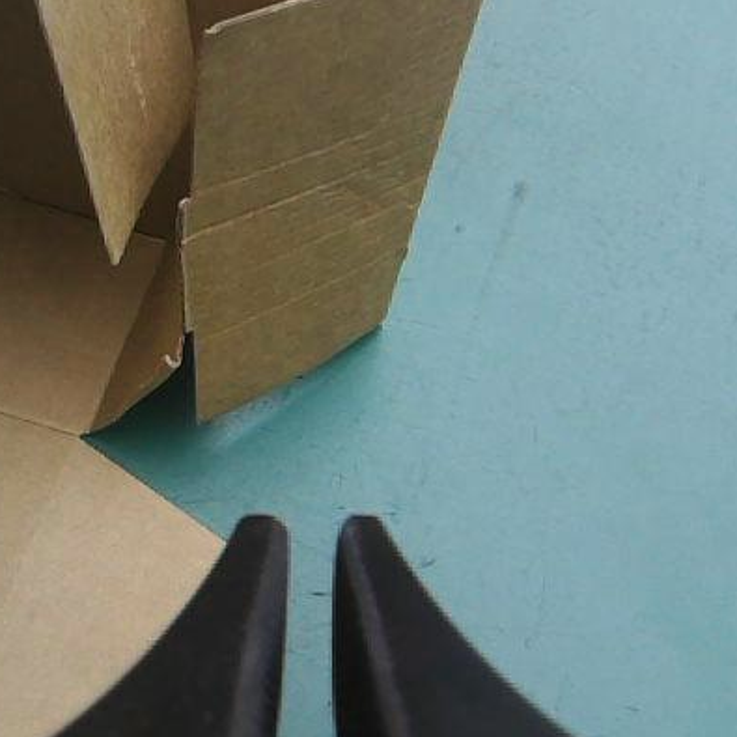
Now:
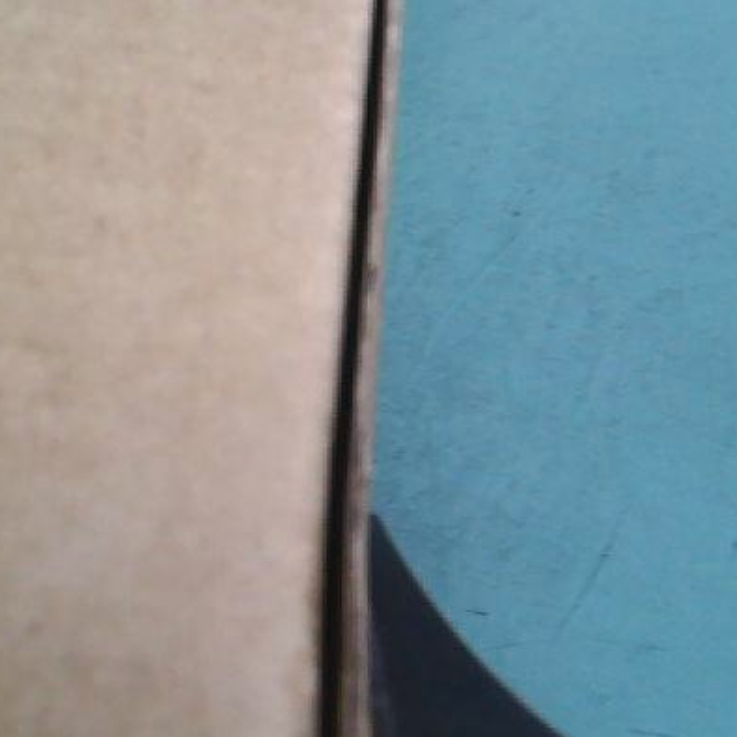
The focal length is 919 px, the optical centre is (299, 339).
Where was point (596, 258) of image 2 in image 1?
hidden
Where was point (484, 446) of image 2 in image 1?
hidden
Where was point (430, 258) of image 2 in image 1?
hidden
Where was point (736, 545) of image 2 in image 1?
[456, 228]
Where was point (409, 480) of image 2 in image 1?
hidden
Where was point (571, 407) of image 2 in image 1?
hidden
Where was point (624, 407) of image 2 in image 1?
hidden
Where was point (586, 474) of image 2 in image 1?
hidden
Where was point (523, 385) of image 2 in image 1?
hidden
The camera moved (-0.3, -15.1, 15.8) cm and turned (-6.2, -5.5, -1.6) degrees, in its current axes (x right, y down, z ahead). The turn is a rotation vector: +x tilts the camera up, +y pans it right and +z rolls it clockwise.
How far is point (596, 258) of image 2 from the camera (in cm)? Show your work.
Same point in image 1: hidden, so can't triangulate
Estimated depth ~ 28.4 cm
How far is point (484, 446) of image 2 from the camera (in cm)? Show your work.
Same point in image 1: hidden, so can't triangulate
Estimated depth ~ 26.5 cm
